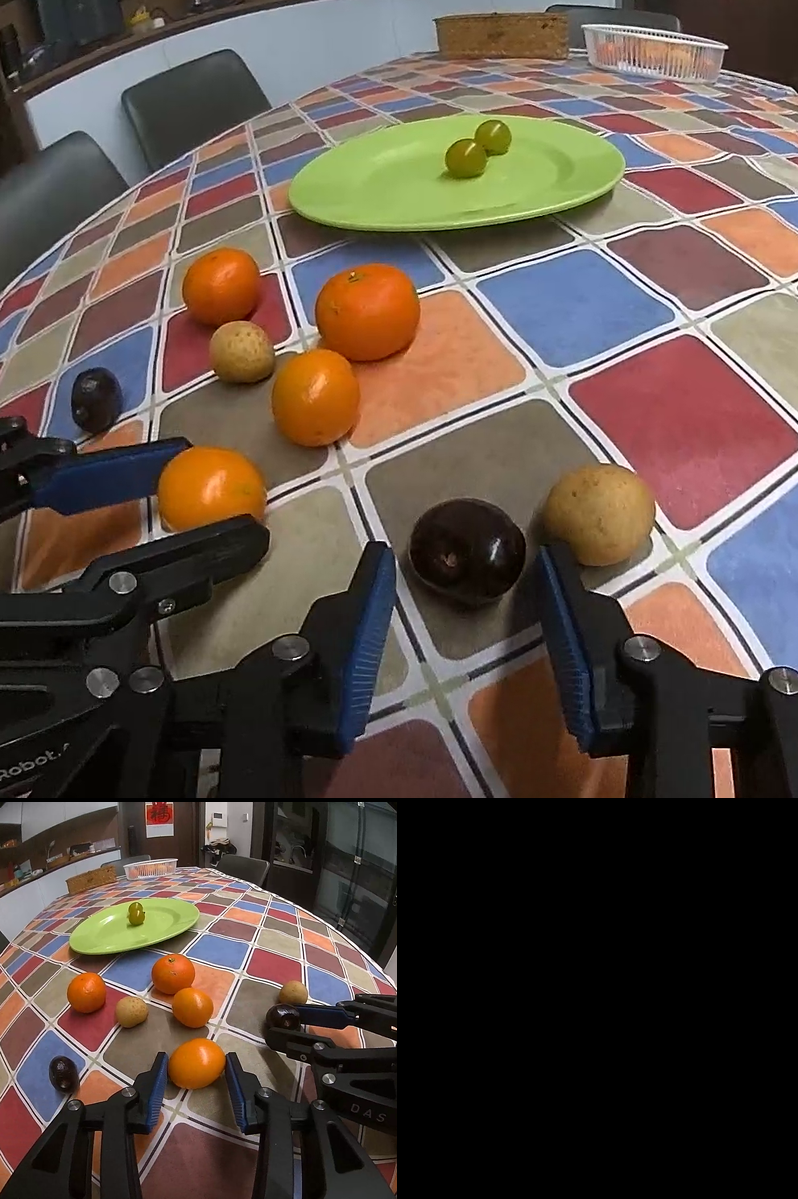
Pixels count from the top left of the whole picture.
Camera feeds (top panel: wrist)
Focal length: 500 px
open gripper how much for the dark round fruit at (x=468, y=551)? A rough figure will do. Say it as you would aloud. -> One inch.
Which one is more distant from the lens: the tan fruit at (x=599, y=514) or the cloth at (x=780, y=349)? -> The cloth.
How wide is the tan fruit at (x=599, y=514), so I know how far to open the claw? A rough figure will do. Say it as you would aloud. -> One inch.
